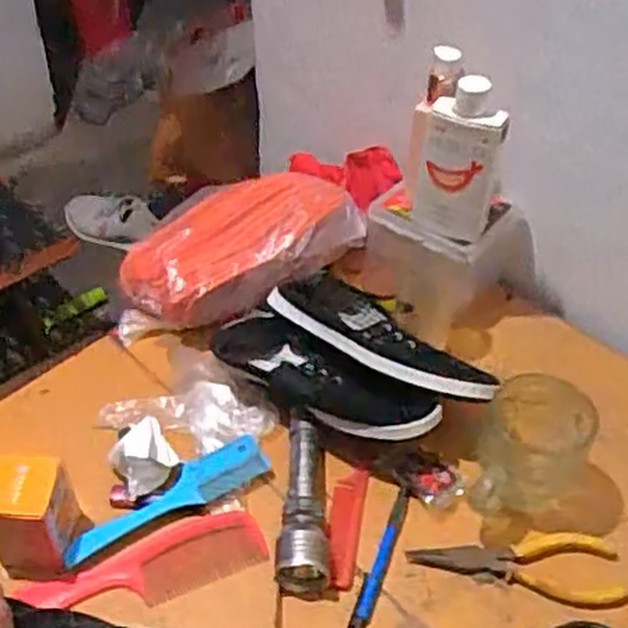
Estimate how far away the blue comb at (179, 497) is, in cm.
66.7
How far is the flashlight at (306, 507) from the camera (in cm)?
65.6
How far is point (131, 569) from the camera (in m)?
0.621
